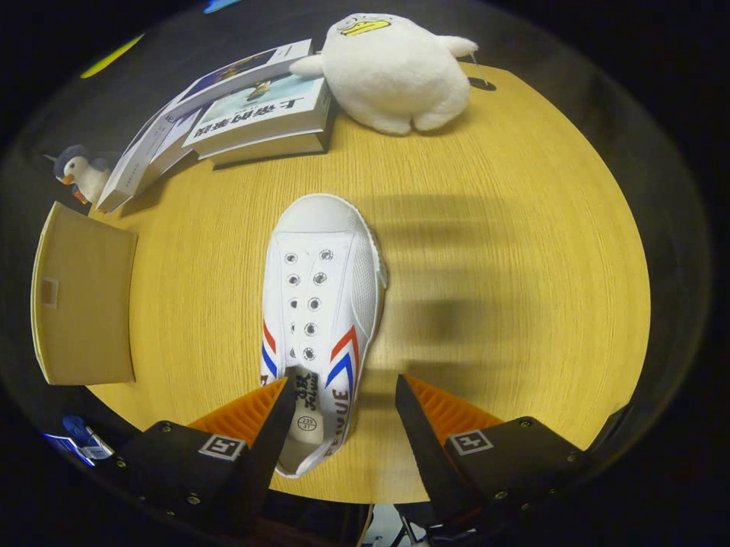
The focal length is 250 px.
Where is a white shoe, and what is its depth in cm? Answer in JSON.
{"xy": [324, 287], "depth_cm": 15.5}
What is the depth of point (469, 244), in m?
0.192
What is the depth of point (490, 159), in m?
0.196
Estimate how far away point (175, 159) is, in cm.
26.1
